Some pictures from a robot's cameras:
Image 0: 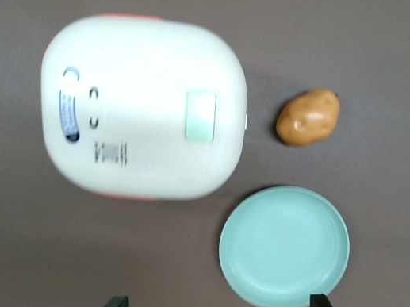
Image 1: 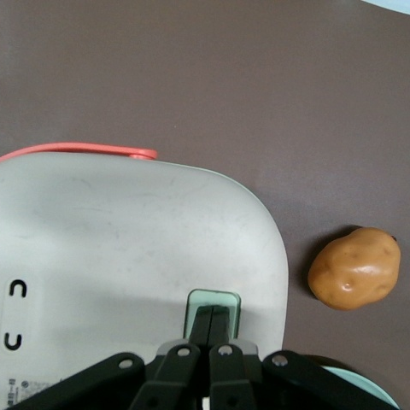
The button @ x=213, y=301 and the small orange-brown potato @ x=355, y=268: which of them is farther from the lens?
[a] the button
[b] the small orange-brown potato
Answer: [b]
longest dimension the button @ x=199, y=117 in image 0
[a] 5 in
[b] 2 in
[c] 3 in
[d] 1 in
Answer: [b]
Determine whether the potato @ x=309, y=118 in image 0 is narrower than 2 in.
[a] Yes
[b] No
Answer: [b]
